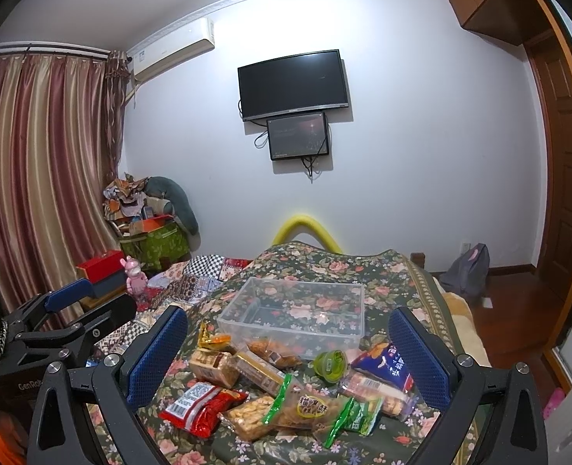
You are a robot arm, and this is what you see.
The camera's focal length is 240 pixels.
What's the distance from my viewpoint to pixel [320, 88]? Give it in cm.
133.9 cm

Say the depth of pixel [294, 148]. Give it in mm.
1494 mm

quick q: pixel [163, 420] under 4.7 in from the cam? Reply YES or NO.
NO

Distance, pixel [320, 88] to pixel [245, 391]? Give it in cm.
158.6 cm

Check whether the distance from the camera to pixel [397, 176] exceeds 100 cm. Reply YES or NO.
YES

